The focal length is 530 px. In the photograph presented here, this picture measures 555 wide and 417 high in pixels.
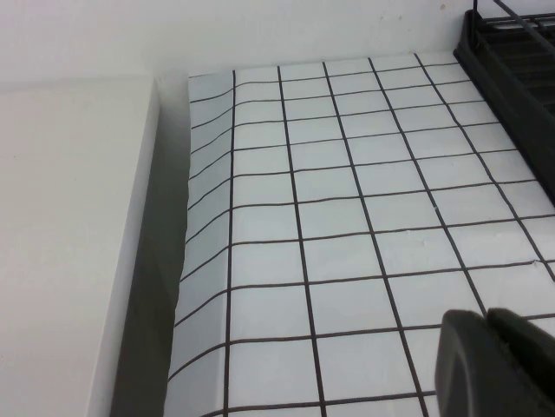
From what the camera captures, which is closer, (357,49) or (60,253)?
(60,253)

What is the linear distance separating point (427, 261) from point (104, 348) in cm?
25.1

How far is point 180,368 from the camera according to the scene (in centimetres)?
36.7

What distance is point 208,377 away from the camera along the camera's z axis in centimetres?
35.6

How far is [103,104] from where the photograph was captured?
0.64m

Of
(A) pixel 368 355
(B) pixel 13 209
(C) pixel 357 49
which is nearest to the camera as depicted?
(A) pixel 368 355

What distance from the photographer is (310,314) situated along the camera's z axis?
0.39 m

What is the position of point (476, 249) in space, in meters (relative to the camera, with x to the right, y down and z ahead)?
(0.158, 0.029, 0.426)

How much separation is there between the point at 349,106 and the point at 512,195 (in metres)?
0.22

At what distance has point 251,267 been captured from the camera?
427 mm

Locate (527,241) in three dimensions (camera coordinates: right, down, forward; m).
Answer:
(0.200, 0.023, 0.429)

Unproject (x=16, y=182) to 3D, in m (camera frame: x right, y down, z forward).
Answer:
(-0.261, -0.031, 0.527)

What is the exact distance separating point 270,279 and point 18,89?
465 mm

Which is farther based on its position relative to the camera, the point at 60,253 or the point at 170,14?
the point at 170,14

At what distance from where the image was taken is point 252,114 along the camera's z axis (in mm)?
611

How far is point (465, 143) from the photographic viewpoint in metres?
0.54

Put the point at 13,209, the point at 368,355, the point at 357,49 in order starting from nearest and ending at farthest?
the point at 368,355 < the point at 13,209 < the point at 357,49

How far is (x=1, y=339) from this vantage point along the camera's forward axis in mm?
383

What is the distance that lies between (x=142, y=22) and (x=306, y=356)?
45.8 cm

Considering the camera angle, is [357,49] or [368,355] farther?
[357,49]

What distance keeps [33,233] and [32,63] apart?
287mm

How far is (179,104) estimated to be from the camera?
711 millimetres

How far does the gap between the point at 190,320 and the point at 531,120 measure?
36.4 centimetres
